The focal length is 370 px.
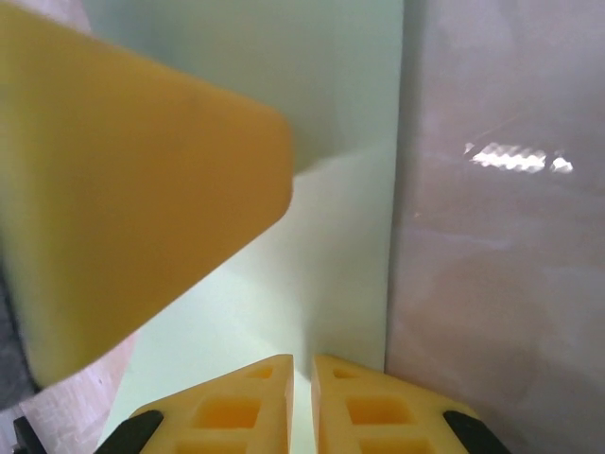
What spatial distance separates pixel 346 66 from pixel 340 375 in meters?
0.063

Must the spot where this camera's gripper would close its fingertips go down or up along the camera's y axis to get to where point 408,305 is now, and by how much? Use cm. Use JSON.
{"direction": "up", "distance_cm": 2.1}

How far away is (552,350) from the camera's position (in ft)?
0.191

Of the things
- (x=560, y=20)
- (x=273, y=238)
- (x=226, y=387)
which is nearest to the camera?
(x=560, y=20)

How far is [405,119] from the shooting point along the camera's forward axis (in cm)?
6.7

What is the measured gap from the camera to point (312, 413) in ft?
0.320

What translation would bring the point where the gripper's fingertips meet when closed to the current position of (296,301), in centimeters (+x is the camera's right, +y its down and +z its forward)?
(-0.2, -1.8, 0.0)

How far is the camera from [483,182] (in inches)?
2.38

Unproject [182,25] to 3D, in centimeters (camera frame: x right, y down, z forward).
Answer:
(-3.3, -5.7, 10.1)

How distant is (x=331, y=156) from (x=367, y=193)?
1.1 cm

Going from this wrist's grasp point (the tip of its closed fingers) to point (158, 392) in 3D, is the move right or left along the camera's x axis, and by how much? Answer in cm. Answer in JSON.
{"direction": "left", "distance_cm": 6.2}

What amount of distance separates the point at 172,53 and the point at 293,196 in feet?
0.194

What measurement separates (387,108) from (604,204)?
1.45 inches

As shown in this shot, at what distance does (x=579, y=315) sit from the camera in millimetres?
55

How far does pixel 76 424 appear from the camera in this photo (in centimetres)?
25.6

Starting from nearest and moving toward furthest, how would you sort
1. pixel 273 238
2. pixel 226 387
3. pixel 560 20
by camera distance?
1. pixel 560 20
2. pixel 226 387
3. pixel 273 238

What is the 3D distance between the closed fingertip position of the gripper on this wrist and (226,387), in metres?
0.027

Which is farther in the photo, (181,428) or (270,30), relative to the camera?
(270,30)

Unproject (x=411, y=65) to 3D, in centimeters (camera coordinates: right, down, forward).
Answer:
(1.9, -2.9, 6.4)

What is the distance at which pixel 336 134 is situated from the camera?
0.252 ft

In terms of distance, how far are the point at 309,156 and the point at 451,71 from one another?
3.3cm

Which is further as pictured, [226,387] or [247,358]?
[247,358]

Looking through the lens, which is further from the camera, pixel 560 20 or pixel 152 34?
pixel 152 34

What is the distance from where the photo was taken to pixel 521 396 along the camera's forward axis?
0.063 metres

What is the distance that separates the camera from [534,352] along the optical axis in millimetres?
60

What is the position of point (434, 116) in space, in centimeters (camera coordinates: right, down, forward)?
(2.3, -2.0, 6.3)
